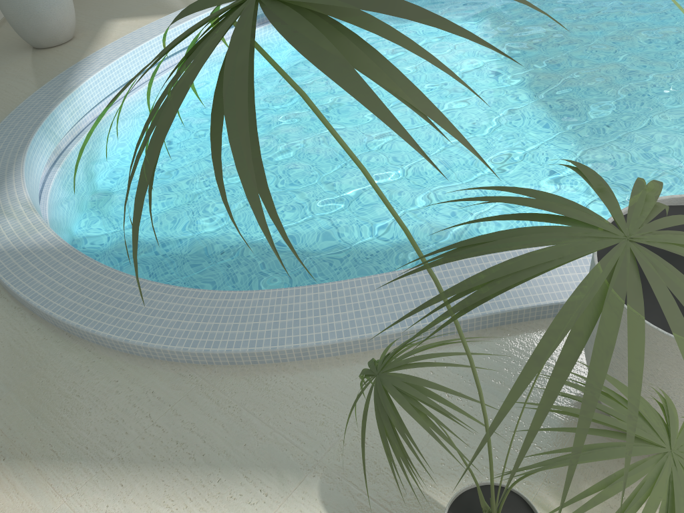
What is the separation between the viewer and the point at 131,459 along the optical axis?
2.11 meters

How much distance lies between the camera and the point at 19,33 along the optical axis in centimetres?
551

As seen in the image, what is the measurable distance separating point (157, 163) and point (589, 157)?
2.90 metres

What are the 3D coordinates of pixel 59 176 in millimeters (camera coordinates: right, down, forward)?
(-2028, -574, 4257)

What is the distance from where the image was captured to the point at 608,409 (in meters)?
1.11

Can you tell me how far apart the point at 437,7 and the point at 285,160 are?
2967 millimetres

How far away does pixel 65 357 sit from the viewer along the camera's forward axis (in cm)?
253

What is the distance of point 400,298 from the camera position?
245cm

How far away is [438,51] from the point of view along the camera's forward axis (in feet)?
16.8

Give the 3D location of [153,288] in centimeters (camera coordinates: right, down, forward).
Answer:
(-86, 14, 269)

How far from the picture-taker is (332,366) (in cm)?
233

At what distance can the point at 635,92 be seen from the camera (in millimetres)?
4185

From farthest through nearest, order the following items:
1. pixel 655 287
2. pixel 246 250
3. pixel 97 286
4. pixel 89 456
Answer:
1. pixel 246 250
2. pixel 97 286
3. pixel 89 456
4. pixel 655 287

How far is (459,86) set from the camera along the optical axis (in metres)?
4.58

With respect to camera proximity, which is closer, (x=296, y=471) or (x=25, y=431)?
(x=296, y=471)

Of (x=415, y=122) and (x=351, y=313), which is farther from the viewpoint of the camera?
(x=415, y=122)

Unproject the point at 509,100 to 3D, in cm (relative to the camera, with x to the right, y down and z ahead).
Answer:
(122, -114, 432)

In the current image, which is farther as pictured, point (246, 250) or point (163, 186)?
point (163, 186)

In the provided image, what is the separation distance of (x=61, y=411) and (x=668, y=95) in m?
4.17

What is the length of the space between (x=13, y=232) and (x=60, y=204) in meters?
0.84

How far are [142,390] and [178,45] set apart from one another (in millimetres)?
4084

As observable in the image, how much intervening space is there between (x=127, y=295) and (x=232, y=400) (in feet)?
2.56

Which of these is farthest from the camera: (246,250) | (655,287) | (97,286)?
(246,250)
